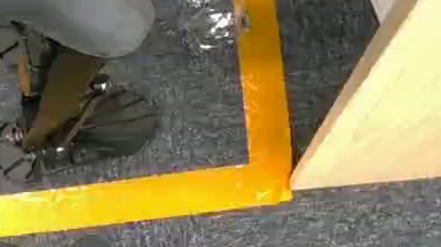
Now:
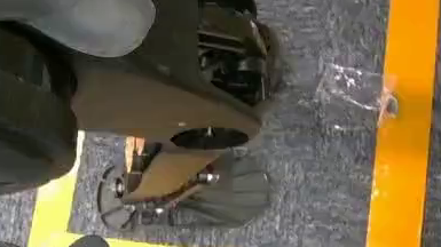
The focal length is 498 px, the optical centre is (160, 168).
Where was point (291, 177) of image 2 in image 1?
[173, 99]
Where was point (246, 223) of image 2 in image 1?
[142, 147]
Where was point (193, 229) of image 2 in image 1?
[94, 165]
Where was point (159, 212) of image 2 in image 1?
[59, 153]
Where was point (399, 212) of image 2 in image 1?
[268, 109]
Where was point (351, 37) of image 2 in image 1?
out of view
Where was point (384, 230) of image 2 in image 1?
[259, 127]
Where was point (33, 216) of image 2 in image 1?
out of view
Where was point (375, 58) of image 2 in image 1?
out of view
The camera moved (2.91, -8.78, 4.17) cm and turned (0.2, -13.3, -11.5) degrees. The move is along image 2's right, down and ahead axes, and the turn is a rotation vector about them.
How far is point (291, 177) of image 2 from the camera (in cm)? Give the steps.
Same point in image 1: (173, 99)
Lens distortion: small
Corrected for the turn = (173, 99) rotated by (-0.2, 13.3, 11.5) degrees = (305, 114)
Disparity in y = 114 - 177 = -63 px
Pixels from centre = 114 - 168 = -54 px
Depth = (focal length * move down - pixels from centre * move ahead) / disparity = (498 * (-8.78) - (-54) * 4.17) / (-63) = (-4372.44 - (-225.18)) / (-63) = -4147.26 / (-63) = 65.8 cm
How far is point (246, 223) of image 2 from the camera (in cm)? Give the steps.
Same point in image 1: (142, 147)
Lens distortion: small
Corrected for the turn = (142, 147) rotated by (-0.2, 13.3, 11.5) degrees = (263, 157)
Disparity in y = 157 - 223 = -66 px
Pixels from centre = 157 - 168 = -11 px
Depth = (focal length * move down - pixels from centre * move ahead) / disparity = (498 * (-8.78) - (-11) * 4.17) / (-66) = (-4372.44 - (-45.87)) / (-66) = -4326.57 / (-66) = 65.6 cm
